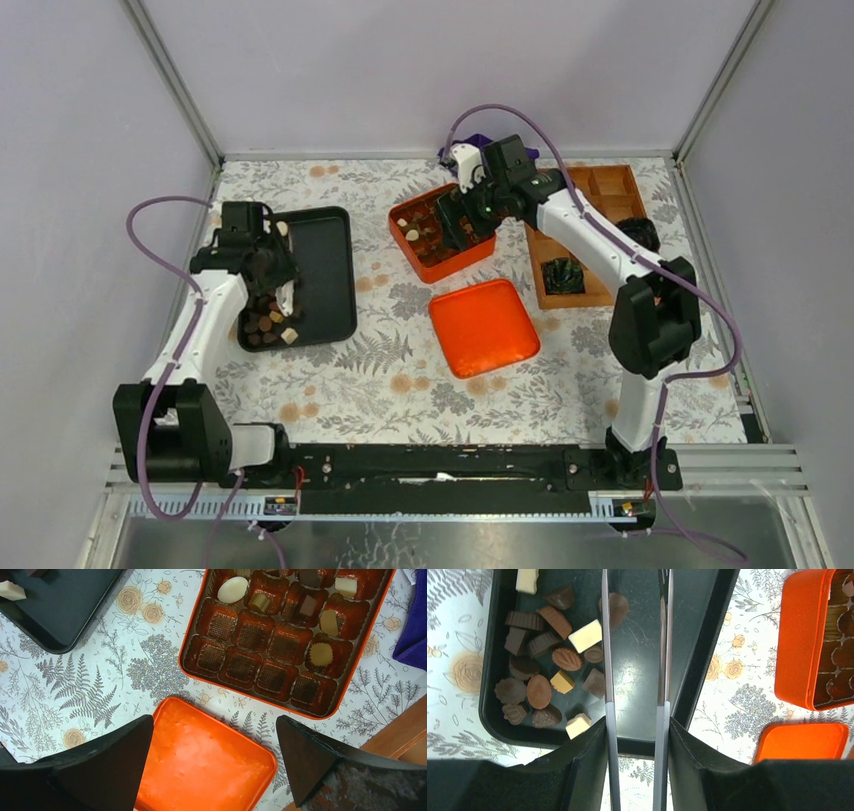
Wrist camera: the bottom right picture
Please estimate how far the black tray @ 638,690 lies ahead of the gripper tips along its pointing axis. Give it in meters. The black tray @ 638,690: 0.101 m.
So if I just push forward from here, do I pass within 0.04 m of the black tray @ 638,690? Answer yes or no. No
